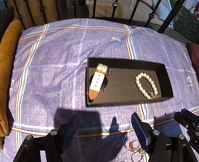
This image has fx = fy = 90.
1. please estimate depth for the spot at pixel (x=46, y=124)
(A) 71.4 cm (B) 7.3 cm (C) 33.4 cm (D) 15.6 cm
(D)
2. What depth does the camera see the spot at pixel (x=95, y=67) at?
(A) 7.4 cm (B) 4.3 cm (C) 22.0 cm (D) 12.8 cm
(C)
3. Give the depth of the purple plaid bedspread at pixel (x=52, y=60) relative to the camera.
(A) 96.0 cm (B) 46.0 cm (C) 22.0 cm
(C)
